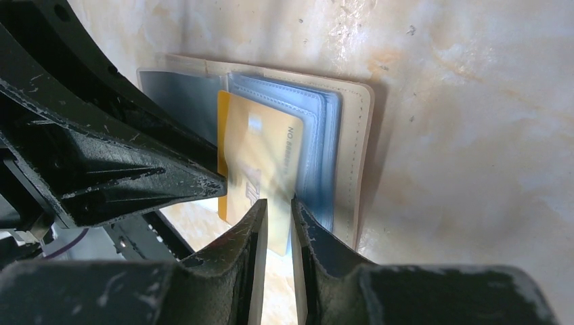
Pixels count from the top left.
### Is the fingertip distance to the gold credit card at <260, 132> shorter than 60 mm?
yes

